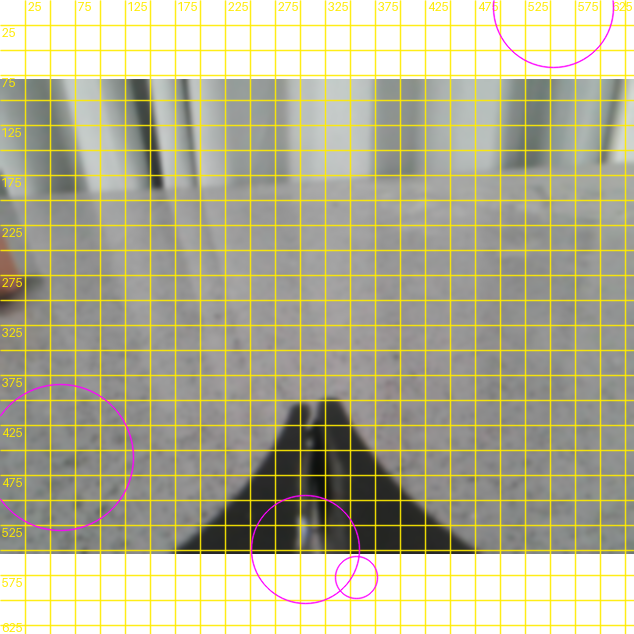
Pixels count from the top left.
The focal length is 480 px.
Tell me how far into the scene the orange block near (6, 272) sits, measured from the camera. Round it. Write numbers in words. Thirty-nine centimetres
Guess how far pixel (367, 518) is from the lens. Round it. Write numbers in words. Seven centimetres
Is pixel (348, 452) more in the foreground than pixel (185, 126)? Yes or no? Yes
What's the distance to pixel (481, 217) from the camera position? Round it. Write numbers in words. Forty-nine centimetres
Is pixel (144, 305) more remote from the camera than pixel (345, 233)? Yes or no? No
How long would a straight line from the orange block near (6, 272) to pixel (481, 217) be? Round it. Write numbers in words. Forty-three centimetres
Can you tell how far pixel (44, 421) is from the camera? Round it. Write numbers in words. Twenty-five centimetres
